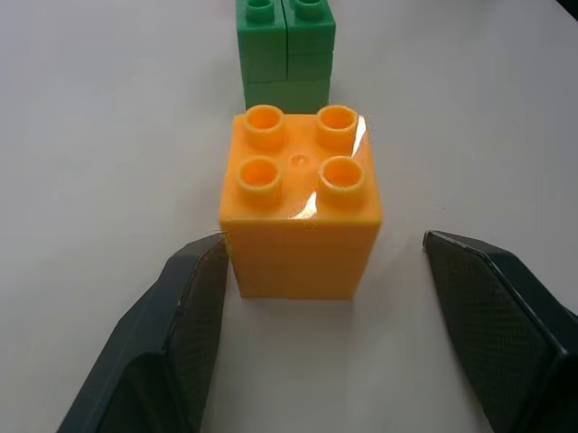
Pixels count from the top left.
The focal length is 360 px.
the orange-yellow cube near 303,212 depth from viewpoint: 7.4 centimeters.
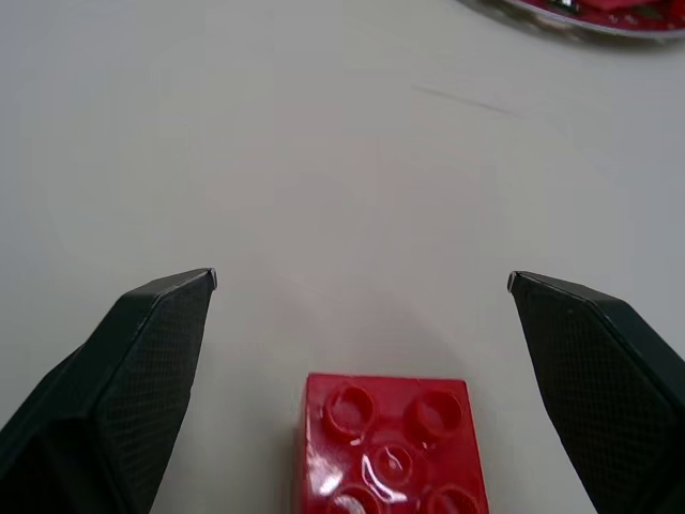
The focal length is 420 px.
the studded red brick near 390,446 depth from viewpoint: 8.6 centimeters.
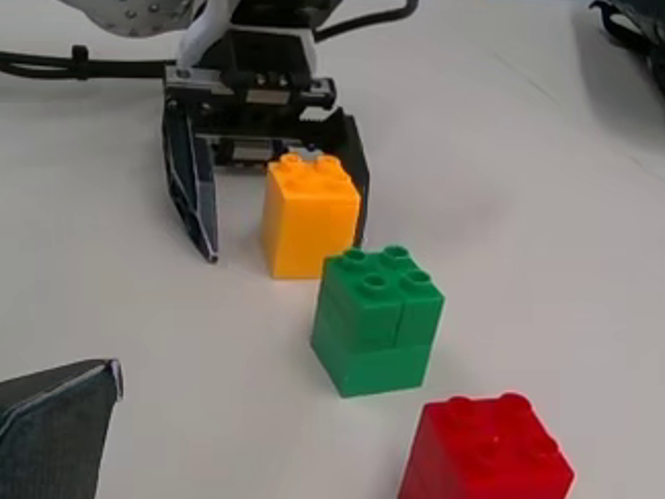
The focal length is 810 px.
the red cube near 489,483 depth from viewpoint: 19.0 centimeters.
